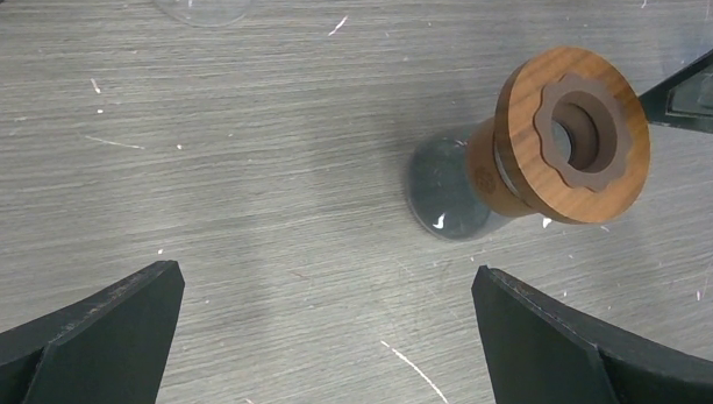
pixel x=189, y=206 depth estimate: 338 mm
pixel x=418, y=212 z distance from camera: 398 mm
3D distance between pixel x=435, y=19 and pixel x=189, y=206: 262 mm
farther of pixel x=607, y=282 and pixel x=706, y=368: Pixel x=607, y=282
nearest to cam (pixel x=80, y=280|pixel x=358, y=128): Pixel x=80, y=280
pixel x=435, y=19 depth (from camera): 438 mm
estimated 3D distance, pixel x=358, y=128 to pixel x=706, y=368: 333 mm
